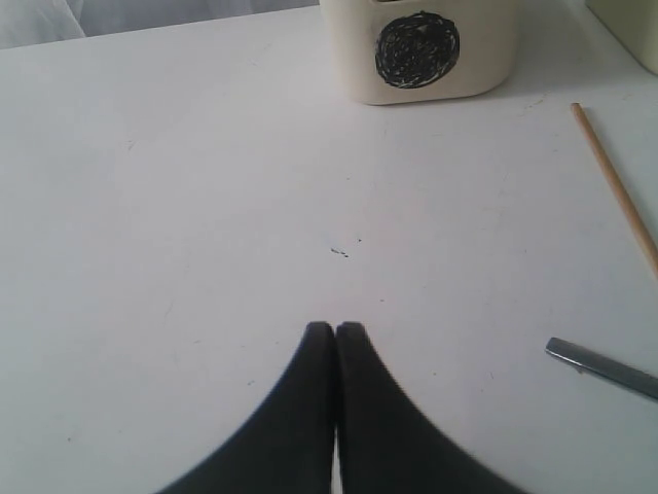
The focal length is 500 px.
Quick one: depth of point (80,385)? 10.0 inches
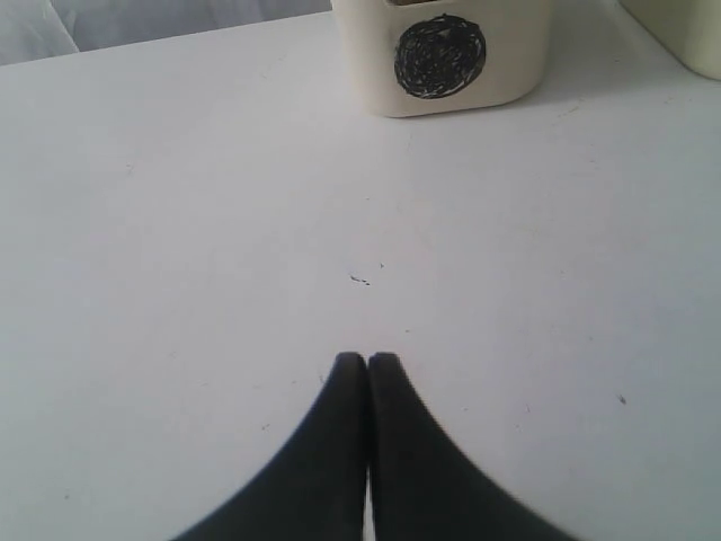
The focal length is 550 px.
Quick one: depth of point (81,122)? 20.6 inches
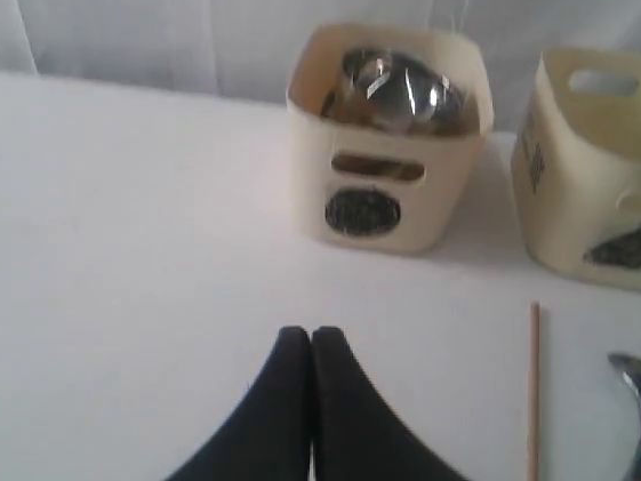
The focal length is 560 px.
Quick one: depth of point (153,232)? 20.2 inches
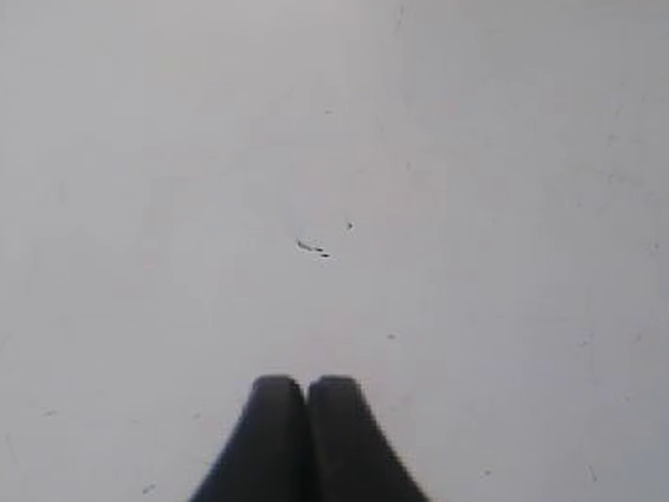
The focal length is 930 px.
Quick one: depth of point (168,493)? 9.4 inches
